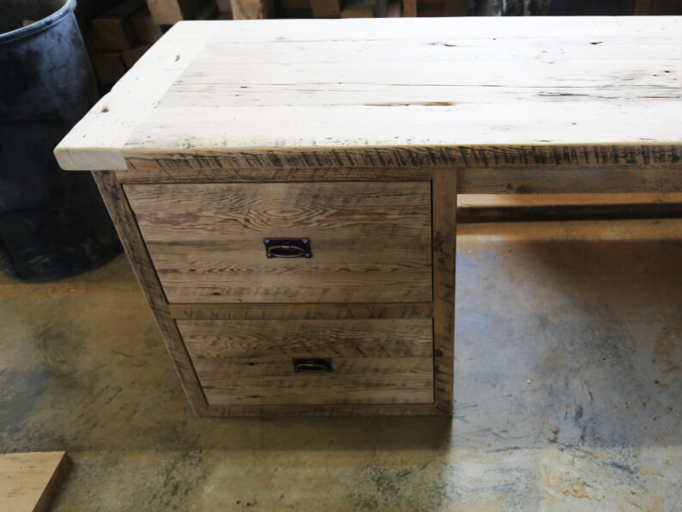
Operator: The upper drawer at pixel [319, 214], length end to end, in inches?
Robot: roughly 17.7 in
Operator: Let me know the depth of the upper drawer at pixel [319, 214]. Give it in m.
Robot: roughly 1.191 m
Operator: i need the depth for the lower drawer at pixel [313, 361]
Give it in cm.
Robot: roughly 137.8 cm
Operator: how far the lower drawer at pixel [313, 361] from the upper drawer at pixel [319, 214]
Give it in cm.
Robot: roughly 32.1 cm
